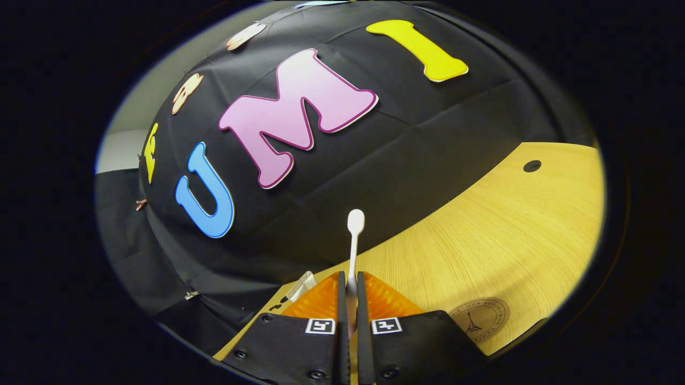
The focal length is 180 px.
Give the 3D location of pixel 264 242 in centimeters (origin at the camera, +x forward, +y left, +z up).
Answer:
(48.2, 24.9, -15.7)

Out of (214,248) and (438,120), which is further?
(214,248)

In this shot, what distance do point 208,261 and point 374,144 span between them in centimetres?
84.2

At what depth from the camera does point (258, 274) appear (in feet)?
1.774

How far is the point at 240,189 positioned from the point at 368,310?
46.6 cm

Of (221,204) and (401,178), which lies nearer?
(401,178)

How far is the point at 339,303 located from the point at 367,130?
0.360 m

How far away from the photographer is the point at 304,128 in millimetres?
353

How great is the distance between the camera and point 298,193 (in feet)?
1.358

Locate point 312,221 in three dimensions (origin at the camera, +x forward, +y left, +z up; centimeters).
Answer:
(44.1, 8.2, -6.9)

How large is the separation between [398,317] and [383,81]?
0.445 meters

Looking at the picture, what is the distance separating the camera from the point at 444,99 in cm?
29.5

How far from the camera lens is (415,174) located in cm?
37.4

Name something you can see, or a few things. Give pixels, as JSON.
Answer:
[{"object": "white toothbrush", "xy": [353, 243]}, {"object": "round coaster", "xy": [479, 320]}]

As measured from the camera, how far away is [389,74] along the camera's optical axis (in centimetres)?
29.0

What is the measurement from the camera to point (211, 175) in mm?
405

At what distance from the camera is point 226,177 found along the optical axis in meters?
0.407

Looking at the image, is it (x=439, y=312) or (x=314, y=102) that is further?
(x=314, y=102)
